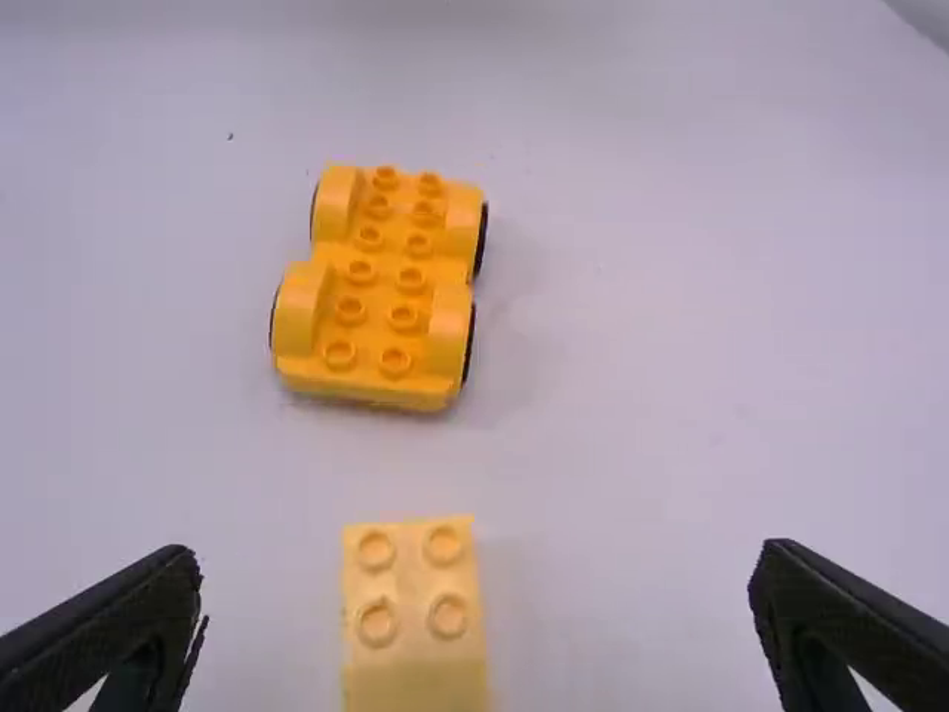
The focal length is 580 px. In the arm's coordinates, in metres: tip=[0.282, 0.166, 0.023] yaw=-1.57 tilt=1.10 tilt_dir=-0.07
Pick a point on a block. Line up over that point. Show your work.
Block: pixel (412, 616)
Where the gripper would land: (452, 635)
Offset right in the picture ~ -0.009 m
Offset up in the picture ~ 0.004 m
Picture right, in the arm's axes = (cos(yaw), sin(yaw)) = (cos(-1.57), sin(-1.57)) = (0.001, -1.000)
Picture up, in the arm's axes = (-sin(yaw), cos(yaw)) = (1.000, 0.001)
Move = offset right * picture right + offset up * picture up = -0.009 * (0.001, -1.000) + 0.004 * (1.000, 0.001) = (0.004, 0.009) m
Goal = tip + move = (0.282, 0.166) + (0.004, 0.009) = (0.286, 0.175) m
Length of the move = sqrt(0.004**2 + 0.009**2) = 0.010 m
Lined up before moving (within 0.02 m)? 0.010 < 0.02, so yes
